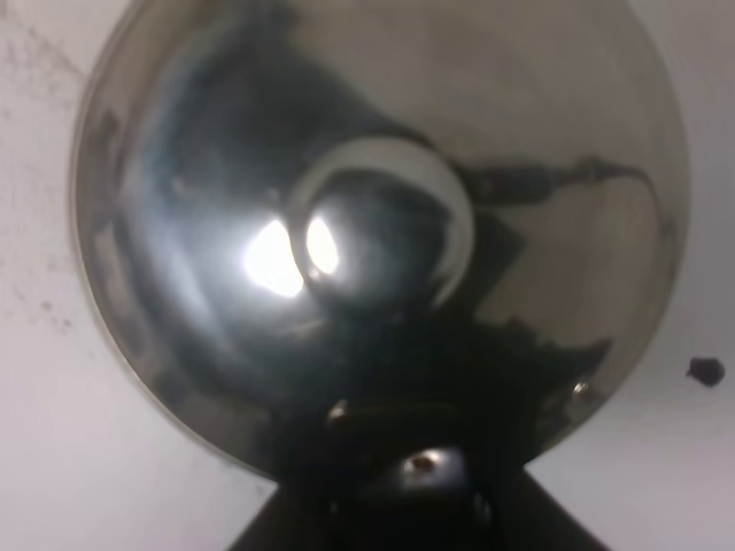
I want to know how far the spot at (70, 106) is from the camera. [m] Tell me briefly. Answer: Approximately 0.185 meters.
I want to know how far the spot at (94, 458) is from the camera. [m] Tell me briefly. Answer: Approximately 0.194 meters.
I want to know how far the spot at (697, 279) is from the camera. [m] Tell me briefly. Answer: Approximately 0.178 meters.
I want to know how far the spot at (43, 495) is from the camera. [m] Tell me briefly. Answer: Approximately 0.196 meters.
I want to know how far the spot at (131, 49) is from the camera. [m] Tell me briefly. Answer: Approximately 0.177 meters.
I want to know how far the spot at (63, 502) is from the camera. [m] Tell me briefly. Answer: Approximately 0.196 meters.
What is the depth value of the spot at (110, 156) (m)? Answer in a sentence. Answer: It's roughly 0.179 meters from the lens.
